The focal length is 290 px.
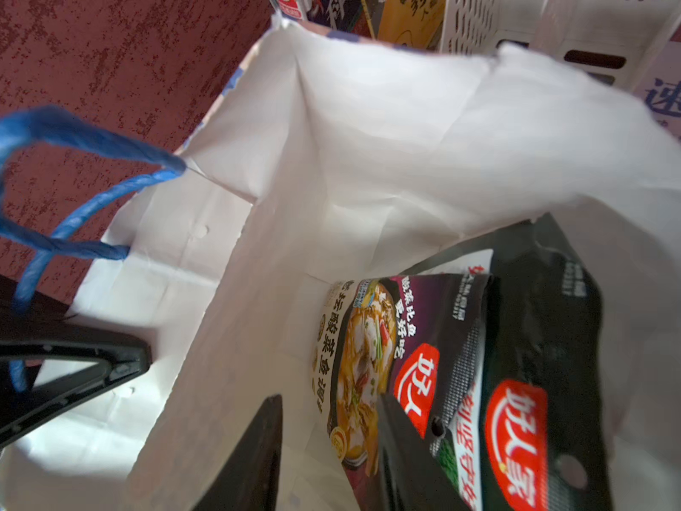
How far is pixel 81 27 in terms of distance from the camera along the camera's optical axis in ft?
1.203

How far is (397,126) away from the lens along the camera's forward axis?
116mm

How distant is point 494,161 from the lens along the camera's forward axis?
111mm

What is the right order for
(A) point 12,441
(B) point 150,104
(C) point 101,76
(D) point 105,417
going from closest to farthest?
(A) point 12,441 < (D) point 105,417 < (C) point 101,76 < (B) point 150,104

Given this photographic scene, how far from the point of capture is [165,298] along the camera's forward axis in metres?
0.129

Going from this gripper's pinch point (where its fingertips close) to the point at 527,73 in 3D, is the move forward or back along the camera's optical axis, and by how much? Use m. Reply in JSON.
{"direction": "back", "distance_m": 0.017}

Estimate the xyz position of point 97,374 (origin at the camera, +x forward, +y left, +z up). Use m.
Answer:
(0.112, 0.099, -0.045)

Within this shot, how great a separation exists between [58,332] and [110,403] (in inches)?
1.64

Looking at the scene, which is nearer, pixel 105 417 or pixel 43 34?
pixel 105 417

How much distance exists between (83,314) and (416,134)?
15.3 centimetres

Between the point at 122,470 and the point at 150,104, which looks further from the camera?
the point at 150,104

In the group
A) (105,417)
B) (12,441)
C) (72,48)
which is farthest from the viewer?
(72,48)

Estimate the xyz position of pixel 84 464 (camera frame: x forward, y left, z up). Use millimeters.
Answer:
(124, 116, -88)

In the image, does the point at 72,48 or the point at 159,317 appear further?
the point at 72,48

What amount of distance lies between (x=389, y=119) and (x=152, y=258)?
0.385ft

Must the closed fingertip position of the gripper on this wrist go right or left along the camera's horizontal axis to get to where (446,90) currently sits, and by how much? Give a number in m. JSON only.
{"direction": "right", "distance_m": 0.038}

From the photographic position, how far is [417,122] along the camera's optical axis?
110 mm

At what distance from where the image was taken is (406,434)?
76 millimetres

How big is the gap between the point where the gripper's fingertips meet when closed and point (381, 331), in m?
0.104

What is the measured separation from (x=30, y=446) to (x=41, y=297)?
0.196 ft

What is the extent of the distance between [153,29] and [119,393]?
52.9 cm

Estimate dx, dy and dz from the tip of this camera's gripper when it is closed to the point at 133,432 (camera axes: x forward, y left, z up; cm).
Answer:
(3.5, 9.3, -2.8)

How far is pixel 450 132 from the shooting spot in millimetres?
107

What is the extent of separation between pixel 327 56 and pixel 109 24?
19.63 inches

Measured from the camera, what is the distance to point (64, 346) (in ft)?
0.340

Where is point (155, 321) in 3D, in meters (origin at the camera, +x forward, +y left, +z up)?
(0.127, 0.085, -0.028)

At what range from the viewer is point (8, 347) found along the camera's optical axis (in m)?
0.093
